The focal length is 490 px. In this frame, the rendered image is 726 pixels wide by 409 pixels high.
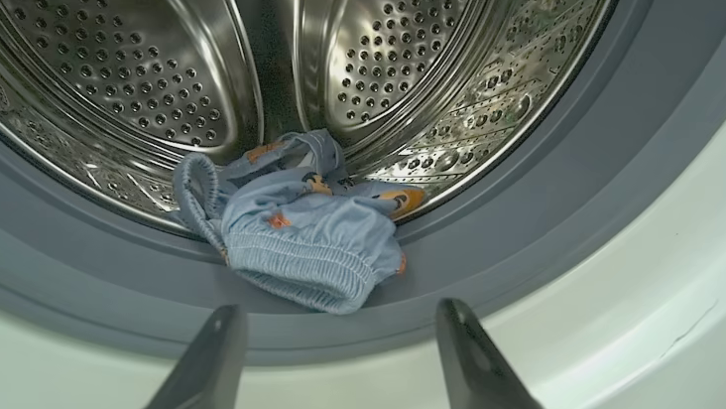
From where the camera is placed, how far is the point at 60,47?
0.470m

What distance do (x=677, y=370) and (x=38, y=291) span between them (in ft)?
0.924

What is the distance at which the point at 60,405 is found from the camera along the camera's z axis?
176 mm

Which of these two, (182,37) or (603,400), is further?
(182,37)

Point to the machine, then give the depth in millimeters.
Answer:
[338, 313], 200 millimeters

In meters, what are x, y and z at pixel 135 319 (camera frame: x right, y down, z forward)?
(-0.084, 0.042, 0.178)

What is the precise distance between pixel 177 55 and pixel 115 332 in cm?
39.2

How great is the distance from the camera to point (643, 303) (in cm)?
23.1

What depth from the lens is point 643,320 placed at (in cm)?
23.5

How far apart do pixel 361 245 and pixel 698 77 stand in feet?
0.449

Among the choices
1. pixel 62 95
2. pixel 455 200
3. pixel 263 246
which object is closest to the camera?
pixel 263 246

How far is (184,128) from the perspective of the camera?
1.753ft

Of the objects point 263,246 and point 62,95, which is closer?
point 263,246

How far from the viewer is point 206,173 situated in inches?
10.92

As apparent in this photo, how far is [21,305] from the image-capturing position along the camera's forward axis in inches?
6.09

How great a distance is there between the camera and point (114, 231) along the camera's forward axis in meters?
0.226

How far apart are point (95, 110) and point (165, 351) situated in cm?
40.6

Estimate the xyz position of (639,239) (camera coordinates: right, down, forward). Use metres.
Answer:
(0.118, 0.015, 0.211)
